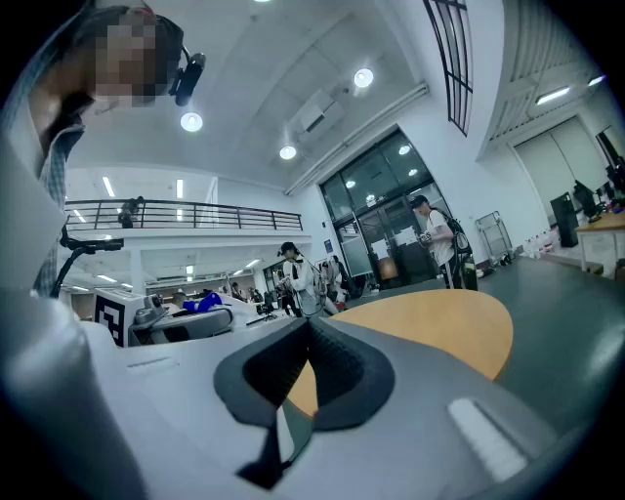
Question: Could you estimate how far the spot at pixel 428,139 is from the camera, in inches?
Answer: 91 in

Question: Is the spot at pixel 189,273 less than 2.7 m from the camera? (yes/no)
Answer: no

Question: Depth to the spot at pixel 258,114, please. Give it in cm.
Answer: 269 cm

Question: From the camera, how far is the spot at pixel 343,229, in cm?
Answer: 436 cm

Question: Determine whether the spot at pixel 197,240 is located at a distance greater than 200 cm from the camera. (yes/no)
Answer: yes

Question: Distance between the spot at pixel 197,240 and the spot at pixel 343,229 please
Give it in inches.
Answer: 150 in

